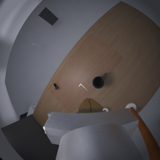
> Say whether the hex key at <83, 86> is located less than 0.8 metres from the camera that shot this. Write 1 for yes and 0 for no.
1
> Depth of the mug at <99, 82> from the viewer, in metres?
0.479
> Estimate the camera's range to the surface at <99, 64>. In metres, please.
0.472
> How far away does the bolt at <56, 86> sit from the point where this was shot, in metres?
0.579
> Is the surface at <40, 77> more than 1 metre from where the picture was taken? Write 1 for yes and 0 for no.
1
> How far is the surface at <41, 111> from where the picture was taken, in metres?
0.722
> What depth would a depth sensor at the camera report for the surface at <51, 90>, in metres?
0.627
